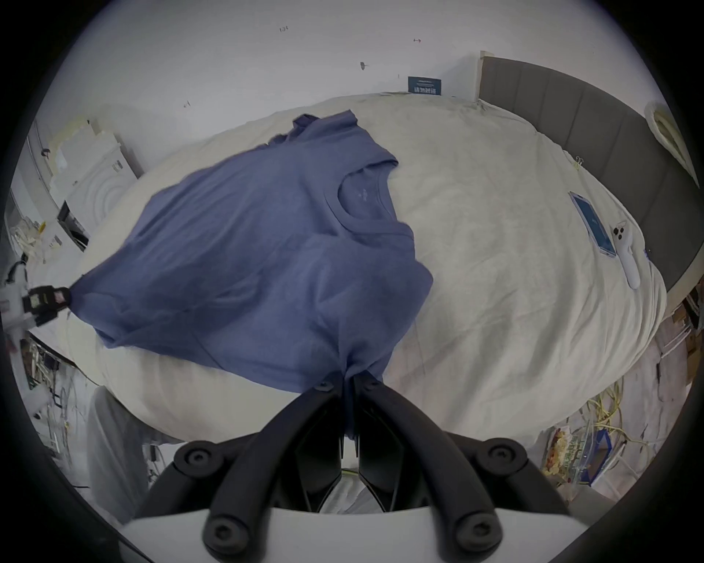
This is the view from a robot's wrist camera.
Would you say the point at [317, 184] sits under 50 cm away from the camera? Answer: Yes.
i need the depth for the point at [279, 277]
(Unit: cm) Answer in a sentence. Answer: The depth of the point at [279, 277] is 20 cm.
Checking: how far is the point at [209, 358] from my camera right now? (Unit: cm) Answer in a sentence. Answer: From the viewpoint of this photo, the point at [209, 358] is 17 cm away.
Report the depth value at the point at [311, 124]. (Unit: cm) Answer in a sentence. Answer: The z-distance from the camera to the point at [311, 124] is 41 cm.
